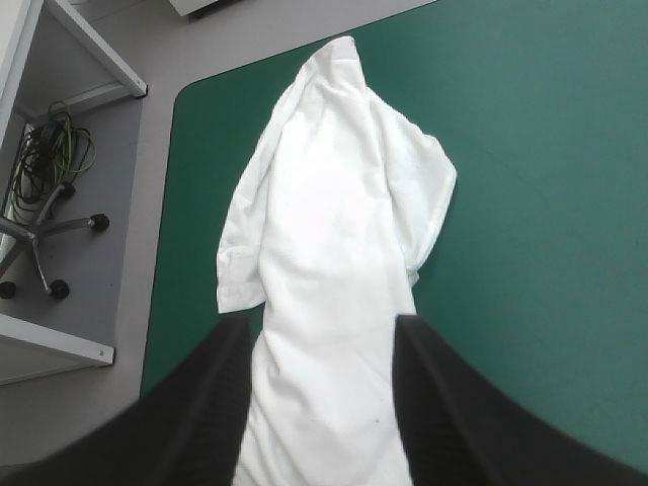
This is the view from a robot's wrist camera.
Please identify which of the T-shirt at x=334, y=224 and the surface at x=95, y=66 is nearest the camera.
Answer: The T-shirt at x=334, y=224.
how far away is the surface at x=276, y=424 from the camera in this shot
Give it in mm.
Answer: 416mm.
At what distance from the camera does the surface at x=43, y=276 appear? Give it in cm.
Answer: 164.8cm.
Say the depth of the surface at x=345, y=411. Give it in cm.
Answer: 40.6cm.
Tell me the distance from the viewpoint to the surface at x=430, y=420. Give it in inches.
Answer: 3.4in.
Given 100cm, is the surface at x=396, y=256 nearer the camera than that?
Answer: Yep.
